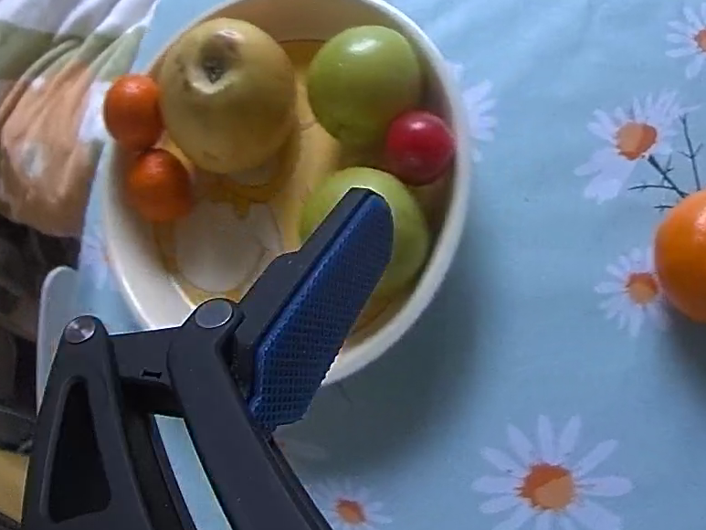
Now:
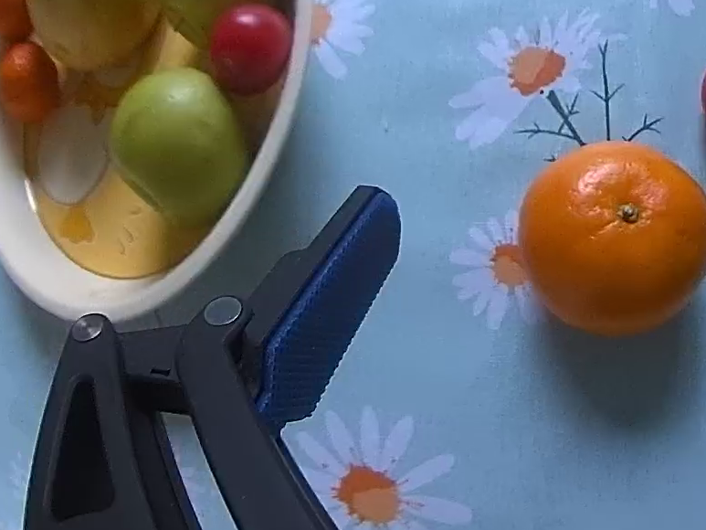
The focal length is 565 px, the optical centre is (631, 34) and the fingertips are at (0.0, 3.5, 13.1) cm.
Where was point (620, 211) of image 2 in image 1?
out of view
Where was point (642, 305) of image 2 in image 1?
out of view
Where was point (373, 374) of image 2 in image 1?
[547, 387]
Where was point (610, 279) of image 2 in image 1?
out of view
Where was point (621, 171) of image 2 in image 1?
out of view
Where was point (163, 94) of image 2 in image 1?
[349, 192]
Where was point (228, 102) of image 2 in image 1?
[411, 194]
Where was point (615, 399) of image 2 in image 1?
out of view
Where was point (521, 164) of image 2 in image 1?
[637, 213]
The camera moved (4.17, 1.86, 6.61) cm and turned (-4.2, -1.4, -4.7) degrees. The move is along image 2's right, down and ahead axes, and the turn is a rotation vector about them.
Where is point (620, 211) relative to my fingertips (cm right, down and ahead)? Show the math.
Same point in image 1: out of view, so can't triangulate
Depth by eye ≈ 14.5 cm
Right of the camera ≈ -0.3 cm
Down from the camera ≈ 4.7 cm
From the fingertips = (right, down, depth) - fingertips = (-0.3, 4.7, 14.5) - (0.0, 3.5, 13.1) = (-0.3, 1.2, 1.4) cm
Would the fingertips close on that exact spot? maybe
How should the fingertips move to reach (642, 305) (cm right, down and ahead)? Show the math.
Same point in image 1: out of view, so can't triangulate
Depth by eye ≈ 14.0 cm
Right of the camera ≈ 0.3 cm
Down from the camera ≈ 7.3 cm
From the fingertips = (right, down, depth) - fingertips = (0.3, 7.3, 14.0) - (0.0, 3.5, 13.1) = (0.3, 3.8, 0.9) cm
Would the fingertips close on that exact spot? no
